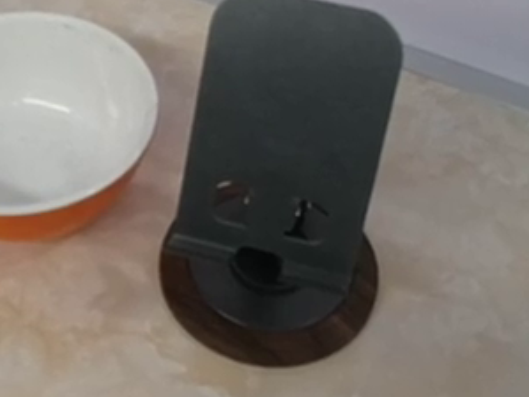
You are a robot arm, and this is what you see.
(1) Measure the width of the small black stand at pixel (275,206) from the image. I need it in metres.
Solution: Approximately 0.066 m.
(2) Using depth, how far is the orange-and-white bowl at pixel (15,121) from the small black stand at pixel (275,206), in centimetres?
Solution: Approximately 14.6 cm.
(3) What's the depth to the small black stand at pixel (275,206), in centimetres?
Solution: Approximately 32.5 cm.
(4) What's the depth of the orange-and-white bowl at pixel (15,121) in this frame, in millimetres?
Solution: Approximately 413 mm.
